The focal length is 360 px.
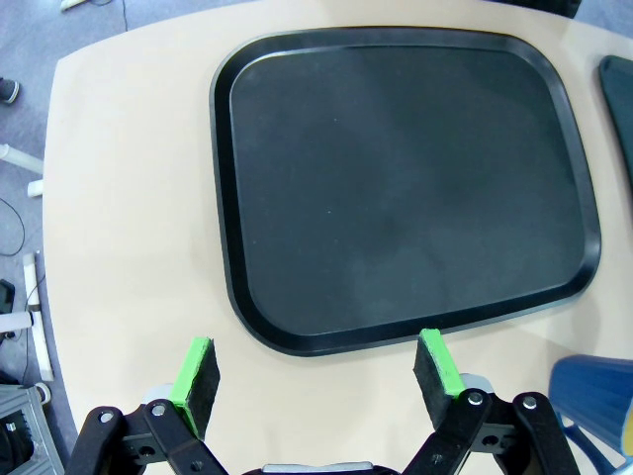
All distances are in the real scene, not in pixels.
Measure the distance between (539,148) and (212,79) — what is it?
0.984 ft

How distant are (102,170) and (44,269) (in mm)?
1185

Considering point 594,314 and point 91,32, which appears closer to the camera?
point 594,314

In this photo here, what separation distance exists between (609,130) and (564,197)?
0.440ft

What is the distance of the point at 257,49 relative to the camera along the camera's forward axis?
0.274 metres

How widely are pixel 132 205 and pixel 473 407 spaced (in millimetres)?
277

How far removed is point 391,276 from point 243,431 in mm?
172

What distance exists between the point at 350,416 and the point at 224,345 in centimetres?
11.5

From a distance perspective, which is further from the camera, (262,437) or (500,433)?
(262,437)

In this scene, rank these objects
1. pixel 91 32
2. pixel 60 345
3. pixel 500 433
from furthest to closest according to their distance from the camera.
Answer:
pixel 91 32 > pixel 60 345 > pixel 500 433

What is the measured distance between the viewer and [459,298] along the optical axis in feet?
0.889

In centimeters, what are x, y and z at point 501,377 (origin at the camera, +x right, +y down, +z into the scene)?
(16.3, 11.7, 27.0)

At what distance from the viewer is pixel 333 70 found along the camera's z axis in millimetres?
281

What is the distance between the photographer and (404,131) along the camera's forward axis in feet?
0.917

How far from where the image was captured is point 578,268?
0.279 metres

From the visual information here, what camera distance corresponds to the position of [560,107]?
0.948ft

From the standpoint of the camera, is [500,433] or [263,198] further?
[263,198]

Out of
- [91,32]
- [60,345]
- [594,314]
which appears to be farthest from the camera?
[91,32]

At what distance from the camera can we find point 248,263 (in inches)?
10.47

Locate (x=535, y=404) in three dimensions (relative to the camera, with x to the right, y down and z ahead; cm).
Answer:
(6.6, 4.8, 8.6)

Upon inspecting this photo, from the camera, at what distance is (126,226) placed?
0.873 ft

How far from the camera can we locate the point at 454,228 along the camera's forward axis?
27.5 centimetres

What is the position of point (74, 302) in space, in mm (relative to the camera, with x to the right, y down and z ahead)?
(-209, 51, 259)
